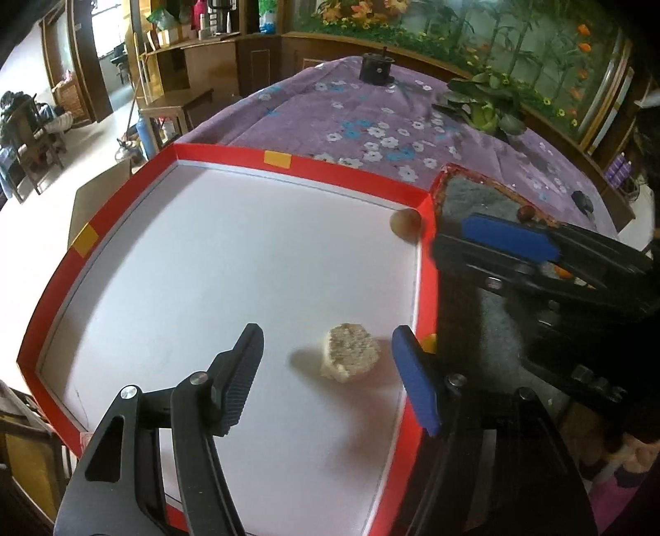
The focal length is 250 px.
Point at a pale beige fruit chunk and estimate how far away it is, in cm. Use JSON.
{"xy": [351, 352], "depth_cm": 12.0}
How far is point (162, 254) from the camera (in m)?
0.16
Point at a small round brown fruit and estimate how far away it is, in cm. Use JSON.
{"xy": [406, 223], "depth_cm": 18.8}
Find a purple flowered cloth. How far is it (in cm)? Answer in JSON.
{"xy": [371, 111], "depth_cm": 32.7}
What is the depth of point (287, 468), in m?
0.10
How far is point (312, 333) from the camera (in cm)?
14.3
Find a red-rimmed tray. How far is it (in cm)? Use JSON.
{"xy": [355, 175], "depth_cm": 19.9}
